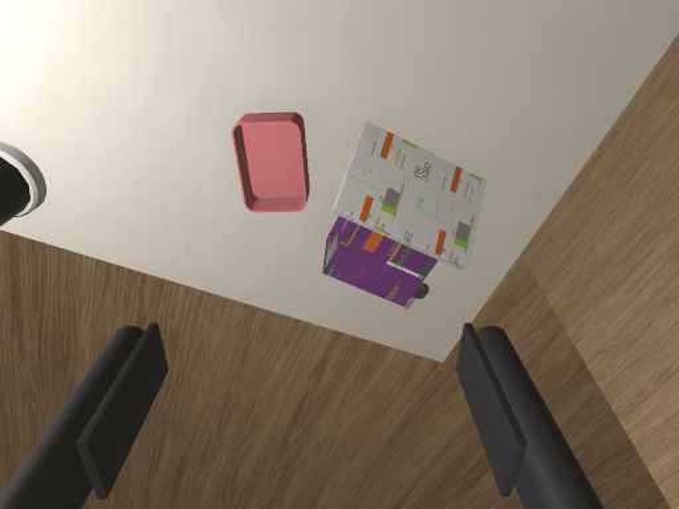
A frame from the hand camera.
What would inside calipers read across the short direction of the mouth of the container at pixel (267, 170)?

6.7 centimetres

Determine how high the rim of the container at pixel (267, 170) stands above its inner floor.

3.5 centimetres

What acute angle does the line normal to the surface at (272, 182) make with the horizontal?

90 deg

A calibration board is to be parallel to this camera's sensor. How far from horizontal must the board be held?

33 deg

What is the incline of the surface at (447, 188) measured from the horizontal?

52 deg

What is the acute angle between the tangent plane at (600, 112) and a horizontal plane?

0 deg

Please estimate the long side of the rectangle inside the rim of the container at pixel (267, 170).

9.7 centimetres

